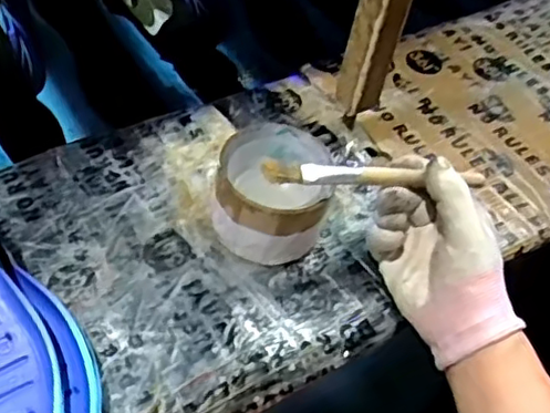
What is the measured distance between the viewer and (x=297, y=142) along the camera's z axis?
0.473 metres

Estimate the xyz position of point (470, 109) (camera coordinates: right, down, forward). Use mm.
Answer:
(155, -77, 577)

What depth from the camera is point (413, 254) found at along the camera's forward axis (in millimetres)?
455

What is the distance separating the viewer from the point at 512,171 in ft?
1.781

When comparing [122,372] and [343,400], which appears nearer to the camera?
[122,372]

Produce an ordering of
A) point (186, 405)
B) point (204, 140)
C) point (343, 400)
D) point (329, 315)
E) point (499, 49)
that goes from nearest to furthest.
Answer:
point (186, 405)
point (329, 315)
point (204, 140)
point (499, 49)
point (343, 400)

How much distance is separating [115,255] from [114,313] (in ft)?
0.144

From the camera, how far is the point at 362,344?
0.446m

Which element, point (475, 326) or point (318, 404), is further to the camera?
point (318, 404)

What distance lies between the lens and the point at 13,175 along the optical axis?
486 mm

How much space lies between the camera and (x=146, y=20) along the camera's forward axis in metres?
0.637

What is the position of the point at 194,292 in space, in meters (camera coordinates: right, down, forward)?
(-0.053, 0.056, 0.443)

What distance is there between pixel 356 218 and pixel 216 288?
11.9cm

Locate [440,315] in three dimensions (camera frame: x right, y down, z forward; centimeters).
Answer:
(10.0, 6.7, 43.1)

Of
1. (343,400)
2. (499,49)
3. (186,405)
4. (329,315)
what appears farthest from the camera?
(343,400)

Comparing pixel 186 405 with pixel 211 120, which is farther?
pixel 211 120

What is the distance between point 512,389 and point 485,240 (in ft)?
0.283

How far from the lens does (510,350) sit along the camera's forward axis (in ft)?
1.363

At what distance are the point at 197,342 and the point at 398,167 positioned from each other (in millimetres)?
166

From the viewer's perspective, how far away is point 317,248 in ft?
1.583

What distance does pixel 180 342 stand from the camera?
0.418 meters

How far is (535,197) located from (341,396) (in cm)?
32.4

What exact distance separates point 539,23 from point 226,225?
0.356 m
